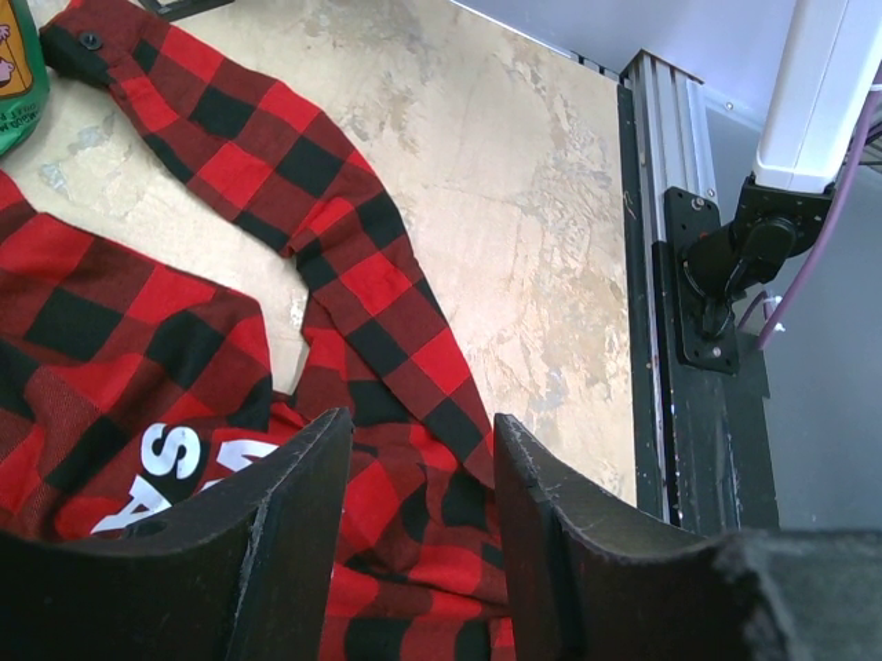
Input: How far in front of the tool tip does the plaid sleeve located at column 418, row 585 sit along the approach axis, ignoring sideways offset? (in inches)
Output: About 0.4in along the axis.
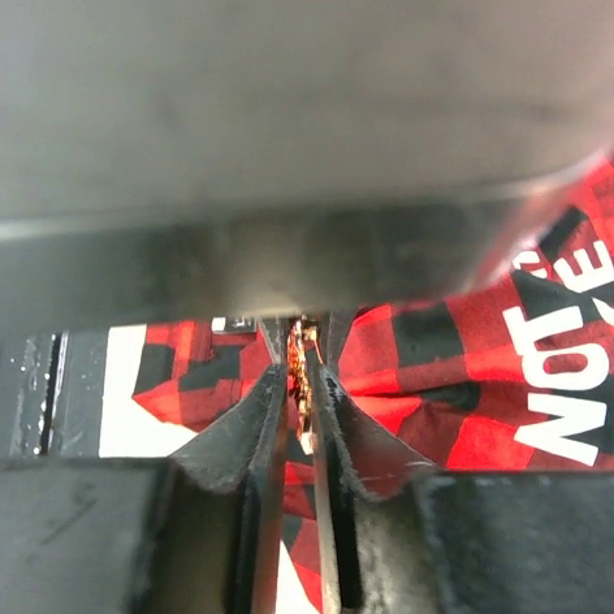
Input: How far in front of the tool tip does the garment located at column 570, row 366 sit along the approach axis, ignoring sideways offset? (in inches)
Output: About 2.2in along the axis.
